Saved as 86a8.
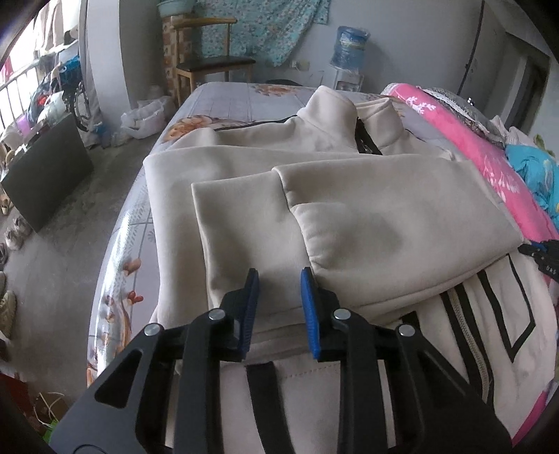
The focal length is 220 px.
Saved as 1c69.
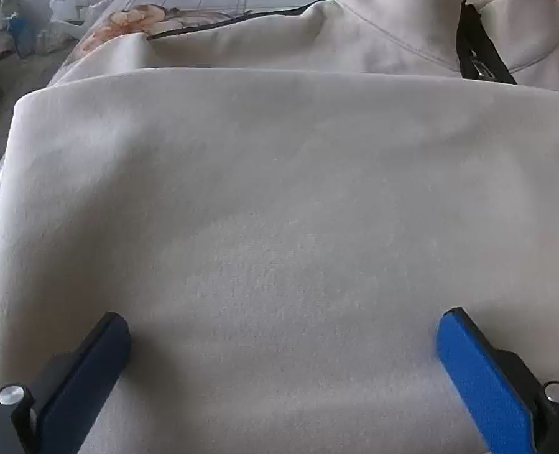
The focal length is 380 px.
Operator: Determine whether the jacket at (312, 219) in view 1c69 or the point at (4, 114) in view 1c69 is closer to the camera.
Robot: the jacket at (312, 219) in view 1c69
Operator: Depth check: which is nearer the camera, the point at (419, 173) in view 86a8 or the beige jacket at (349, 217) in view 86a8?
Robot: the beige jacket at (349, 217) in view 86a8
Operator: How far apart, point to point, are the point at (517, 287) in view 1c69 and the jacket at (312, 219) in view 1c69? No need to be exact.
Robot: approximately 3 inches
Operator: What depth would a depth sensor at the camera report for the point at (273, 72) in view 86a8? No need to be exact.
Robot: approximately 61 inches
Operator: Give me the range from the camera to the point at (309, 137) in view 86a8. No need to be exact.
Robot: approximately 10 inches
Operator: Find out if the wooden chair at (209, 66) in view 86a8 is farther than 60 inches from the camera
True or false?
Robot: false
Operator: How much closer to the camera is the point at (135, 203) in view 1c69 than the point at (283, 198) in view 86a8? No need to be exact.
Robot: 1 inch
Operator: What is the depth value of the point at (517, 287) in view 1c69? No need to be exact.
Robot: approximately 4 inches
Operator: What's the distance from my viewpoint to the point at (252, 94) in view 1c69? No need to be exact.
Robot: approximately 6 inches
